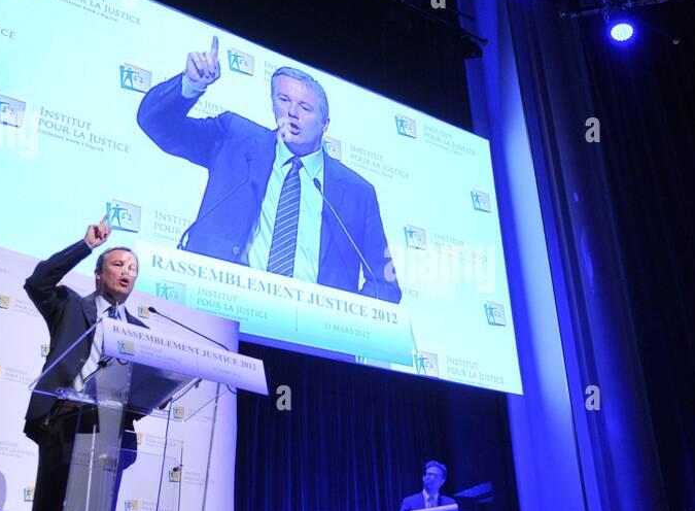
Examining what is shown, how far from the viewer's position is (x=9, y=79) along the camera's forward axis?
415cm

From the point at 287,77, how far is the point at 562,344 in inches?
97.0

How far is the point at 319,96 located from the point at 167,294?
1725 mm

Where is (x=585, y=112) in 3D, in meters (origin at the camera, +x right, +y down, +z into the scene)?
(1.69, -1.01, 6.23)

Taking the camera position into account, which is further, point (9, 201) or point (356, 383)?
point (356, 383)

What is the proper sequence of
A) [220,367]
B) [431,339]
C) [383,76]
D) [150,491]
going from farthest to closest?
[383,76], [431,339], [150,491], [220,367]

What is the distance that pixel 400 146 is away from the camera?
5.43m

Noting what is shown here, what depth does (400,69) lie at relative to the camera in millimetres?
6987

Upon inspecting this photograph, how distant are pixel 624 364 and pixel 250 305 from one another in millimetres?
2462

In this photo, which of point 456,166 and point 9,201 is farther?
point 456,166

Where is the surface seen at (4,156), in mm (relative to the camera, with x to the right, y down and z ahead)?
(-1455, -417, 4000)

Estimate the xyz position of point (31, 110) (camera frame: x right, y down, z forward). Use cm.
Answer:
(-139, -64, 415)

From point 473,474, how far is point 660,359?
1542 mm

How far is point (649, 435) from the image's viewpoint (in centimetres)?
510

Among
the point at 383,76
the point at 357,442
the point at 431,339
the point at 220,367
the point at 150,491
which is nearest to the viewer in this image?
the point at 220,367

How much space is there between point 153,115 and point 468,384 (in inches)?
86.4

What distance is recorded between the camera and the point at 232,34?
514cm

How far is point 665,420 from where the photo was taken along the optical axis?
578 cm

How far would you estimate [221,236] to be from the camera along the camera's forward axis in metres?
4.45

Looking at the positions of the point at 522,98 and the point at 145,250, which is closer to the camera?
the point at 145,250

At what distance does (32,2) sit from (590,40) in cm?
412

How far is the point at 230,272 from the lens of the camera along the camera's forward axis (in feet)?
14.3

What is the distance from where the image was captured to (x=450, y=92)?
7.10 metres
